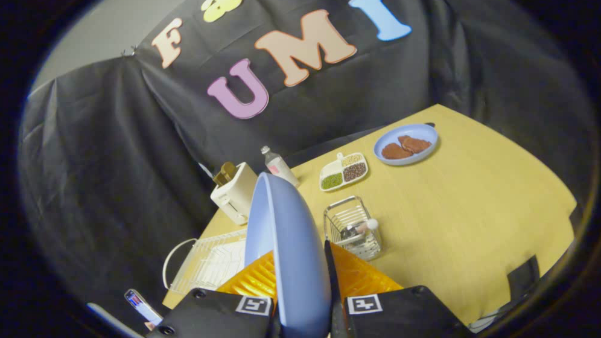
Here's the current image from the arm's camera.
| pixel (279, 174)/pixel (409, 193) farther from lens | pixel (279, 174) |
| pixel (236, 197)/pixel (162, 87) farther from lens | pixel (162, 87) |
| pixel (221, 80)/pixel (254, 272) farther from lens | pixel (221, 80) |
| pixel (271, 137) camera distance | 1.012 meters |
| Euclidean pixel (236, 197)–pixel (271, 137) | 0.498 meters |
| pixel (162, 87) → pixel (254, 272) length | 1.244 meters |
